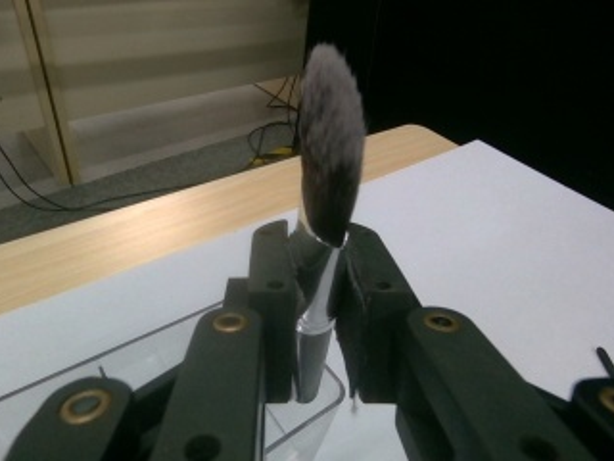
Tell me how far into the scene point column 22, row 35 sits, measured from the camera. (in inches) Answer in JSON.
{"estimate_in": 40.7}
does point column 497, row 18 exceed 20 inches in distance from the camera
Answer in JSON.
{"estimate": true}
Tell me the distance between point column 102, row 41 and point column 553, row 344. (in inches) Answer in JSON.
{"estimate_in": 52.7}
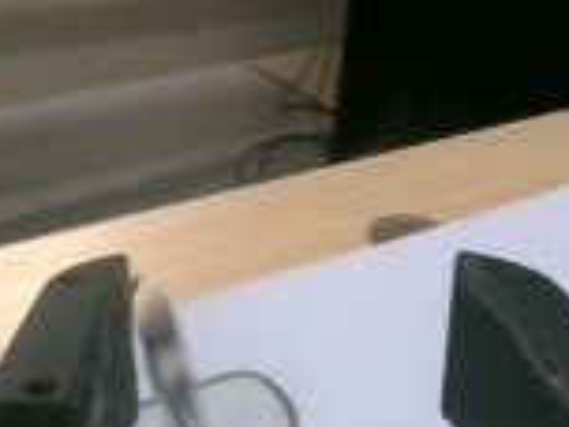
Tell me how far into the scene point column 72, row 121 sits, measured from the camera. (in inches) Answer in JSON.
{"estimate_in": 76.1}
does point column 28, row 91 exceed 100 inches in distance from the camera
Answer in JSON.
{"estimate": false}
Tell me the distance between point column 65, row 264 and point column 301, row 106. (in inches) Answer in JSON.
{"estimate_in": 71.5}
